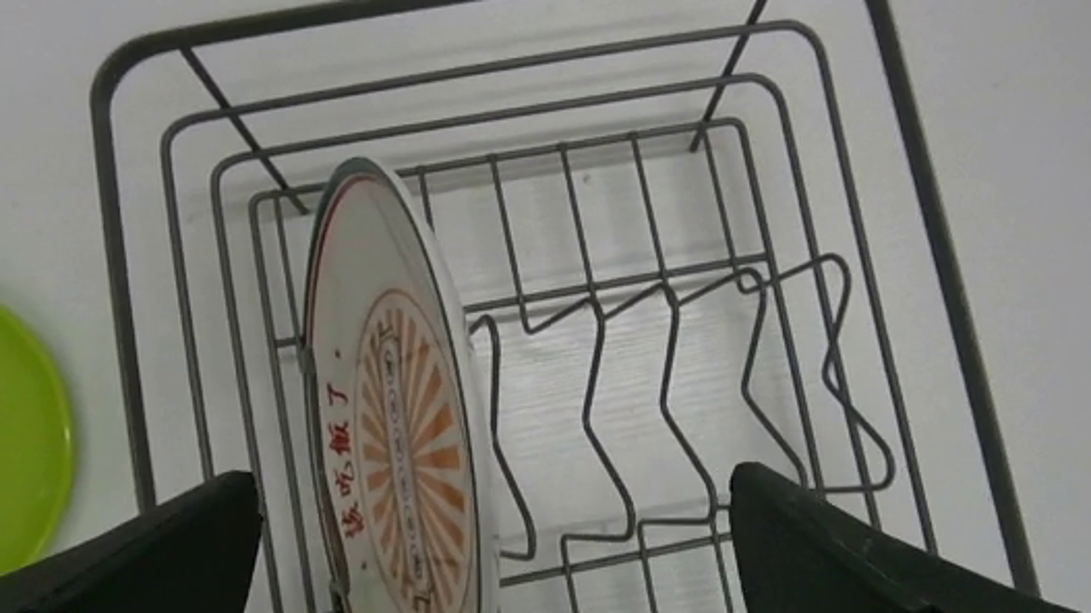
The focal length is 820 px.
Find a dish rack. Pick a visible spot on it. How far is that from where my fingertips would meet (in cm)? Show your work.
Where the fingertips would meet: pixel (492, 484), depth ≈ 14.9 cm
Dish rack: pixel (663, 154), depth ≈ 36.4 cm
Forward = object depth - fingertip depth = 36.4 - 14.9 = 21.5 cm
Right of the fingertips ≈ 6.8 cm
Down from the fingertips ≈ -11.9 cm
Total distance = sqrt(forward^2 + right^2 + down^2) = sqrt(21.5^2 + 6.8^2 + (-11.9)^2) = 25.5 cm
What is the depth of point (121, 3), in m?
0.363
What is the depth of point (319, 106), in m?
0.361
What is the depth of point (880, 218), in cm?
36.6
